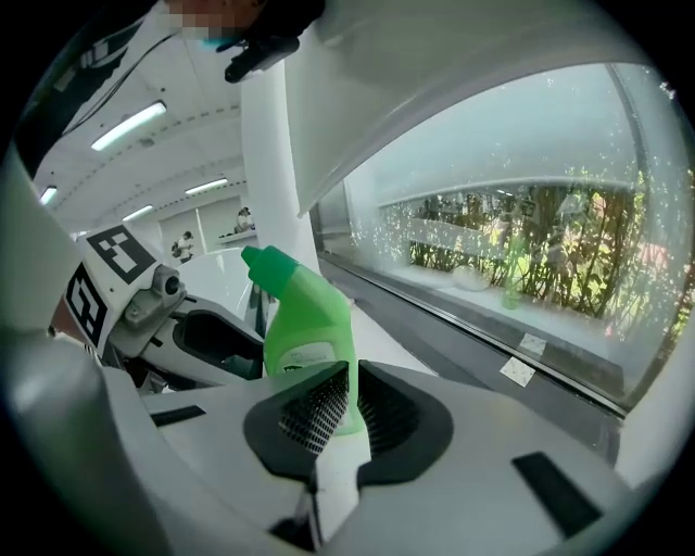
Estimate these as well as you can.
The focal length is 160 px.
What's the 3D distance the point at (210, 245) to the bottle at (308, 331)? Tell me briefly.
About 7.36 m.
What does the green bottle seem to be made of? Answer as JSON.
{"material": "plastic"}
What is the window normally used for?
It lets in daylight and gives a view outside.
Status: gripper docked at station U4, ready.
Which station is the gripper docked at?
Station U4
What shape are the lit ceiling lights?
Long, thin rectangles
